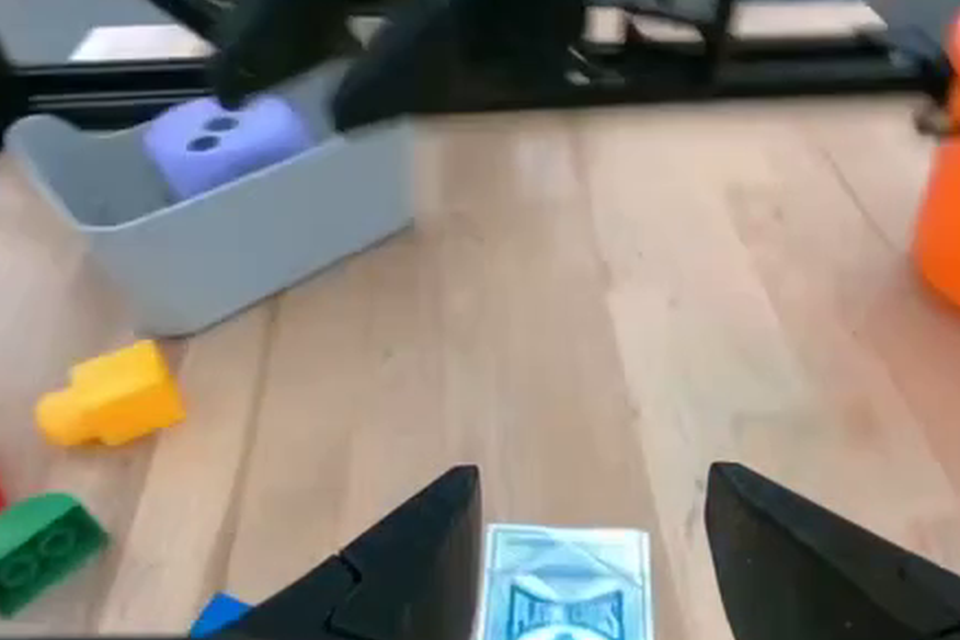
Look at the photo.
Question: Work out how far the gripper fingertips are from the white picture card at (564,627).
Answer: Roughly 6.8 inches.

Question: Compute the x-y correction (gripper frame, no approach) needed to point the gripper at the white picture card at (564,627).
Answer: Right by 0.2 inches; down by 5.0 inches.

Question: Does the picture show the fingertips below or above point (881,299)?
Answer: Below.

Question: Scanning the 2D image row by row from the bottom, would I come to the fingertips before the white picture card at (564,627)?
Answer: No.

